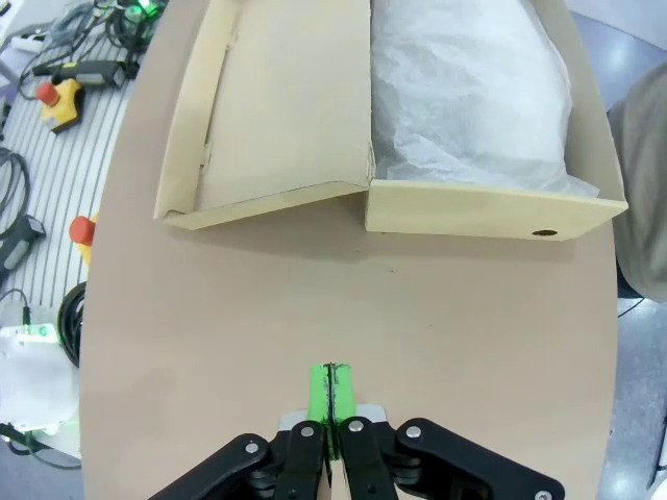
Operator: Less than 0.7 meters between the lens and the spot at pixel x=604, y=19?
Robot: No.
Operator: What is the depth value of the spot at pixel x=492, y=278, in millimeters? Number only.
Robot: 307
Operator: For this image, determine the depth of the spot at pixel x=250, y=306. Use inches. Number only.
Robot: 13.8
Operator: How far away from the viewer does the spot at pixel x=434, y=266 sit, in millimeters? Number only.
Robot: 322
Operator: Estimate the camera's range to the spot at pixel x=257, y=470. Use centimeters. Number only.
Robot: 8.5
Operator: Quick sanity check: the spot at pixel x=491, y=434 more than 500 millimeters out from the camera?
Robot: No.
